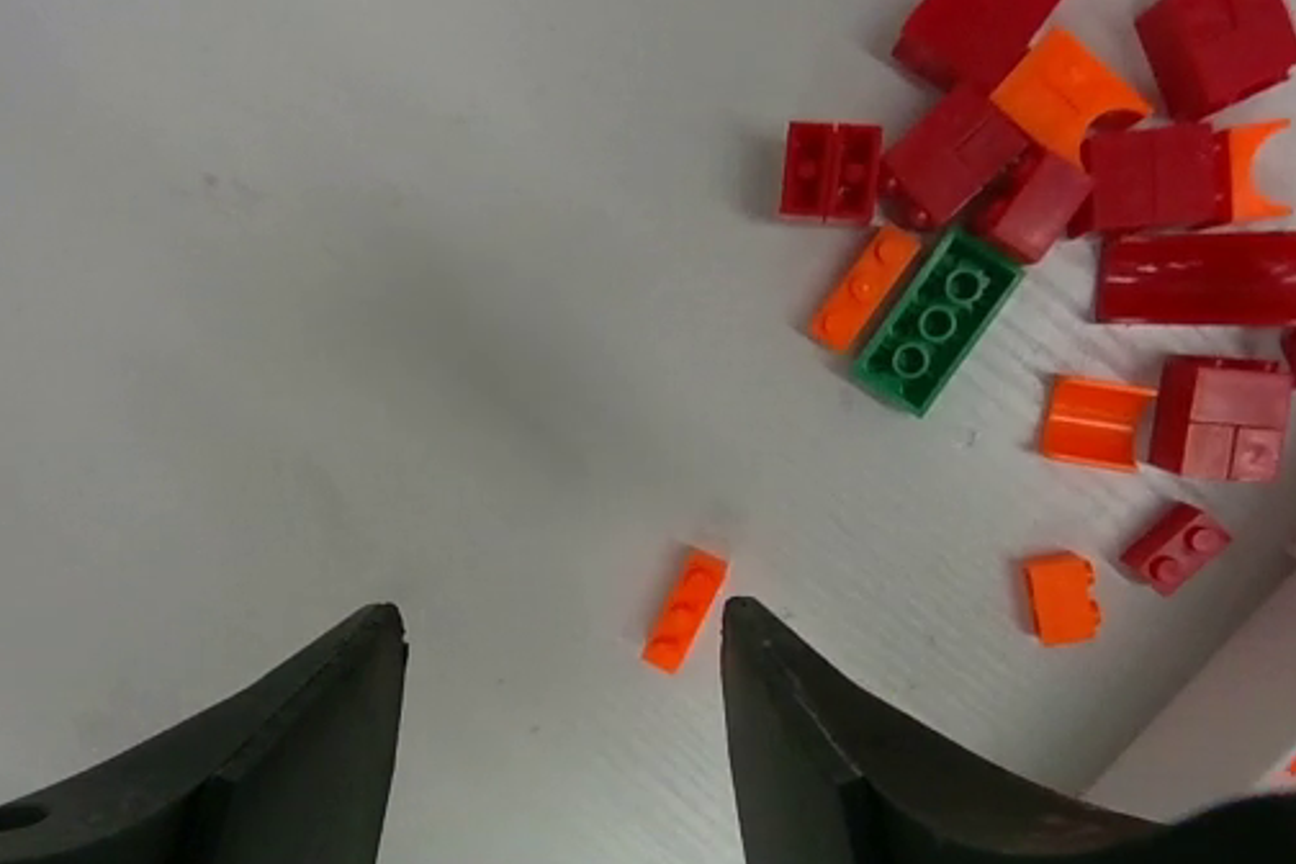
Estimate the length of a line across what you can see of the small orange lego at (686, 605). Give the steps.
Physical size ≈ 2.4 cm
Opposite edges: (658, 663), (712, 555)
Size in the image = √((712 - 658)² + (663 - 555)²) = 121 px
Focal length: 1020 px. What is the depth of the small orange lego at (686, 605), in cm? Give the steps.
Distance from the camera = focal length × physical size / size in the image = 1020 × 2.4 / 121 = 20.2 cm
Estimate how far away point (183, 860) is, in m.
0.070
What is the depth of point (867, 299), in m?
0.183
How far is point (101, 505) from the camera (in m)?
0.226
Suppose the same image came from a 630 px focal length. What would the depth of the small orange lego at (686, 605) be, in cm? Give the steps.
Distance from the camera = focal length × physical size / size in the image = 630 × 2.4 / 121 = 12.5 cm
